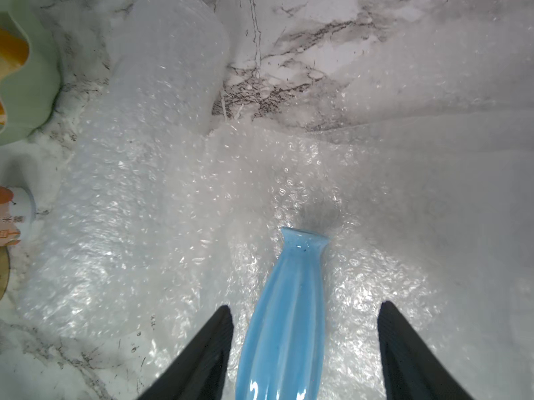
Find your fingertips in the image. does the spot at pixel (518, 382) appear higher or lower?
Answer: Lower.
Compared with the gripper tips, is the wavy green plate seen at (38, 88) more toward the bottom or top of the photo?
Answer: Top.
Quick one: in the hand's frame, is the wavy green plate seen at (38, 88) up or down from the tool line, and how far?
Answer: 7.4 centimeters up.
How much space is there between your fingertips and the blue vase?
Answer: 3.9 centimeters.
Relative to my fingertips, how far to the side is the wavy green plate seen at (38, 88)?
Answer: 30.9 centimeters left.
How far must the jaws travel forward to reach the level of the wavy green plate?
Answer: 22.3 centimeters.
